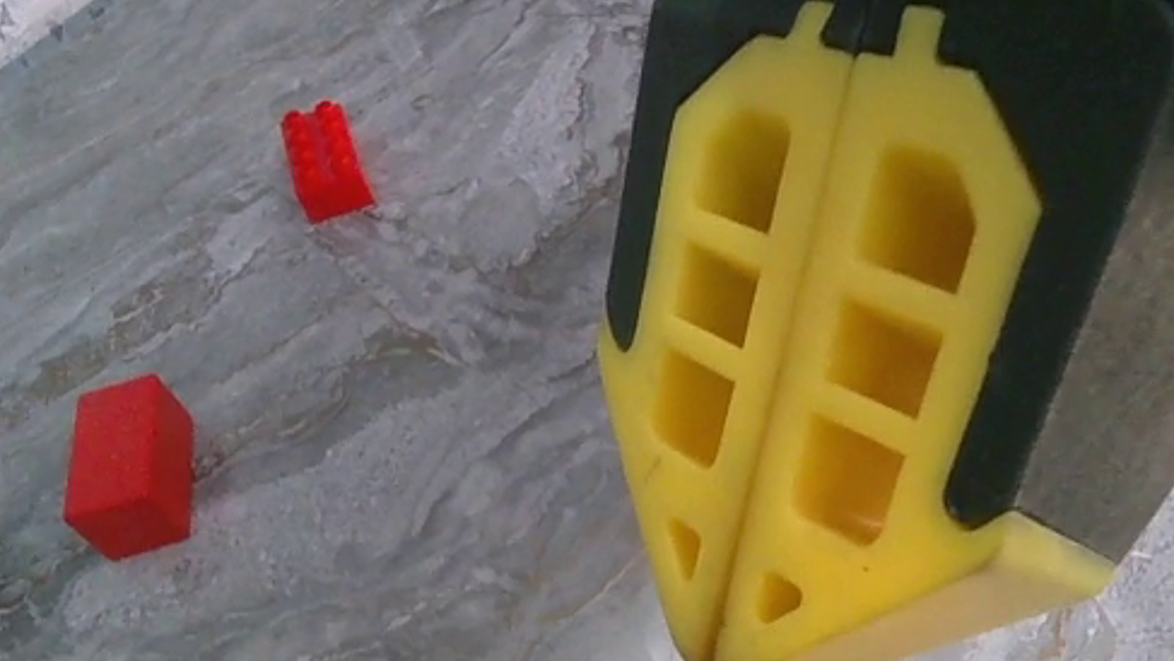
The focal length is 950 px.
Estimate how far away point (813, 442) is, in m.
0.09
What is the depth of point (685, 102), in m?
0.09
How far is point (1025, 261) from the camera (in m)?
0.07
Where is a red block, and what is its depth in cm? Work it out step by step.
Pixel: (133, 433)
Opposite edges: (128, 382), (128, 556)
Apparent size = 556 - 382 = 174 px
Actual size ~ 6.5 cm
Depth = focal length * actual size / apparent size = 950 * 6.5 / 174 = 35.5 cm
